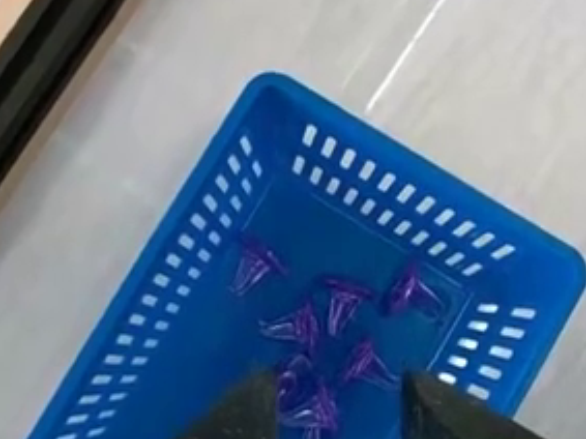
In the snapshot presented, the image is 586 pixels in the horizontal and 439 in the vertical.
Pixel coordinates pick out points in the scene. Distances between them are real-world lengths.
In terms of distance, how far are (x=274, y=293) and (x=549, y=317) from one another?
94 mm

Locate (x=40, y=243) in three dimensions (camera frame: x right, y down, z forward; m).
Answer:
(-0.094, 0.009, 0.246)

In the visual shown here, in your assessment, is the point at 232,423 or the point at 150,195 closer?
the point at 232,423

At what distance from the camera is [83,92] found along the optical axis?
0.26 metres

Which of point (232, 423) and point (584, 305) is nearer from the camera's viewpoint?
point (232, 423)

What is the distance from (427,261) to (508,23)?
9.9 cm

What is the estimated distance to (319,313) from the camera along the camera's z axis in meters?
0.24

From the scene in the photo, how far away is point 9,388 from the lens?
0.24 m

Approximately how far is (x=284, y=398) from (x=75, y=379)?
8.1cm

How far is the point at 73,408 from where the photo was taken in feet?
0.62

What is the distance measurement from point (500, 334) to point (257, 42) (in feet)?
0.46

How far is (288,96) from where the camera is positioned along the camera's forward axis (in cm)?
19.5

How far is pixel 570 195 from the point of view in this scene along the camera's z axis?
25.5 cm

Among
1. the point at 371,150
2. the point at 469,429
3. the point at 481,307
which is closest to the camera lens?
the point at 469,429

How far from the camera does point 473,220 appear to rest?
0.663 ft

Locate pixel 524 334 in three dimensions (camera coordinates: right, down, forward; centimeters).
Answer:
(6.8, 3.4, 19.7)

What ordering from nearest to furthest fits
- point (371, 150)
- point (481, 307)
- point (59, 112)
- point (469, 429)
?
1. point (469, 429)
2. point (371, 150)
3. point (481, 307)
4. point (59, 112)

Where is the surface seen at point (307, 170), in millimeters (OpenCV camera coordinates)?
(5, -16, 235)

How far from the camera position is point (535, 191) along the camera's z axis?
25.5 centimetres

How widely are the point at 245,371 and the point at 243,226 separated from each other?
0.05 m

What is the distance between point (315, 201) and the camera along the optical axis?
24.4 cm

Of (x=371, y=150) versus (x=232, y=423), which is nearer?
(x=232, y=423)

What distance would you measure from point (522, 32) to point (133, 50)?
14.8cm
